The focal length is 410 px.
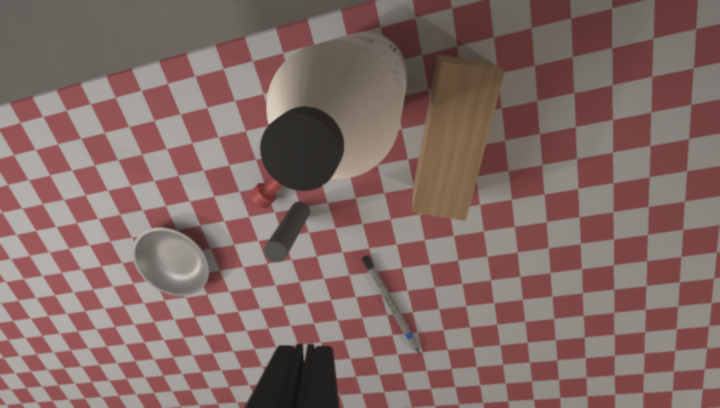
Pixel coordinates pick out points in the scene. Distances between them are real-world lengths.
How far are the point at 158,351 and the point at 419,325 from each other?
13.01 inches

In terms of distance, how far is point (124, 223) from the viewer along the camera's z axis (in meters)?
0.442

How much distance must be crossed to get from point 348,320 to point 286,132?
345mm

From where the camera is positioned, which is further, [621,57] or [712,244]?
[712,244]

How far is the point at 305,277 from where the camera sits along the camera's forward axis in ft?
1.445

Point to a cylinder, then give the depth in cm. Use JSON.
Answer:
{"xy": [287, 232], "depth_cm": 34.9}

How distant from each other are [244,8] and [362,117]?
0.947 meters

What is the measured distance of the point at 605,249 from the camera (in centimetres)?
38.3

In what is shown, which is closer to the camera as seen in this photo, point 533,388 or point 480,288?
point 480,288

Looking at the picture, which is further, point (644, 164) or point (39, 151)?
point (39, 151)

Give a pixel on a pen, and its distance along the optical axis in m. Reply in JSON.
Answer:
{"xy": [390, 303], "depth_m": 0.431}

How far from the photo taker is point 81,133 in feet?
1.324

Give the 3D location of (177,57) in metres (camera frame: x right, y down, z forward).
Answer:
(-0.160, -0.128, 0.361)

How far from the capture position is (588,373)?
0.445 metres

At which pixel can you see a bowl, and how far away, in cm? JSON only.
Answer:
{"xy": [170, 261], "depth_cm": 45.0}

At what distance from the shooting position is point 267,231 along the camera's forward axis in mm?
423

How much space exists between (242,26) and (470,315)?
2.895ft

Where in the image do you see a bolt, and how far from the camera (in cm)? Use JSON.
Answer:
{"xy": [265, 193], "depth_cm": 38.5}

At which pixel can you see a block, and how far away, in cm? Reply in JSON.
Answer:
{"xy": [455, 135], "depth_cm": 30.2}

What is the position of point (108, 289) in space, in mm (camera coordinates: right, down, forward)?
(-297, 101, 484)

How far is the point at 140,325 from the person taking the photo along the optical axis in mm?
502

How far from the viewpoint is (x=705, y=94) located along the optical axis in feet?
1.047

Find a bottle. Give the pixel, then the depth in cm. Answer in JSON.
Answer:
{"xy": [343, 94], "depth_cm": 17.6}
